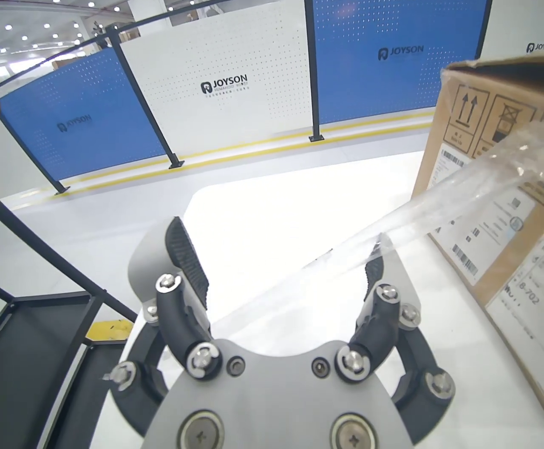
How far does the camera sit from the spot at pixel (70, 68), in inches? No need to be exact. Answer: 57 inches
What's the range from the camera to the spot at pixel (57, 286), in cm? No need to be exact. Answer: 109 centimetres
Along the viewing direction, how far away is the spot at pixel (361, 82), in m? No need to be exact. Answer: 1.71 metres
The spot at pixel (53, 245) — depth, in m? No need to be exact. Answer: 1.38 metres
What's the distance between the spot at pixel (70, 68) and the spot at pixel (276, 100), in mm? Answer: 1697 millimetres
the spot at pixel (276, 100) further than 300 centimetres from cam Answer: no
